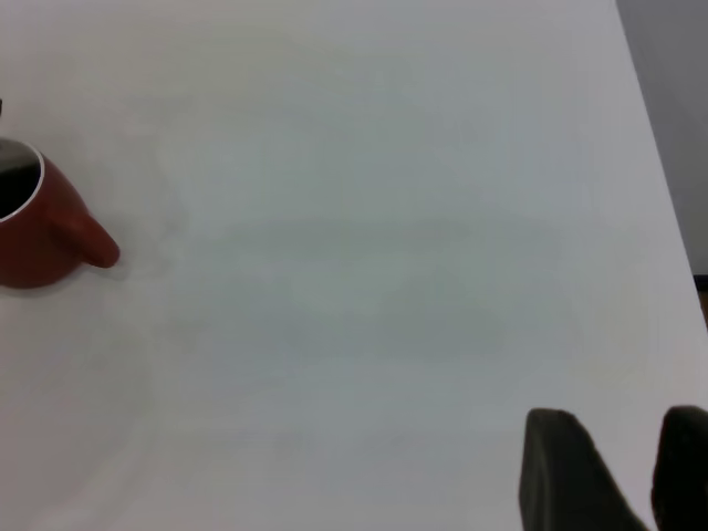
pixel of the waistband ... No waistband visible
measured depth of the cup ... 472 millimetres
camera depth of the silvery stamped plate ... Not in this picture
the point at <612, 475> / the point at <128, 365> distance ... 346 millimetres
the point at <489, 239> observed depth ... 545 millimetres
